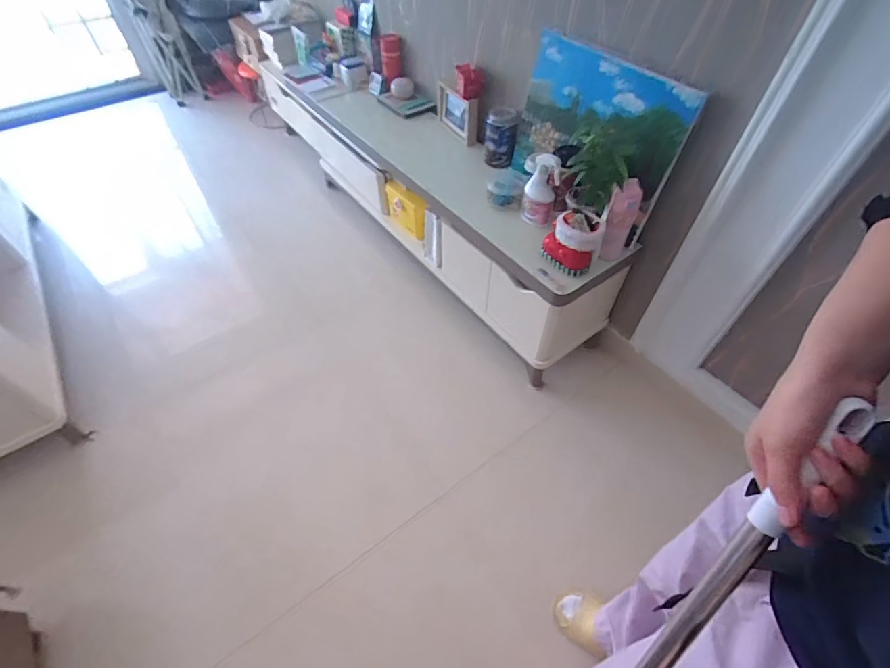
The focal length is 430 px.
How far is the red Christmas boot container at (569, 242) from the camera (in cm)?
106.5
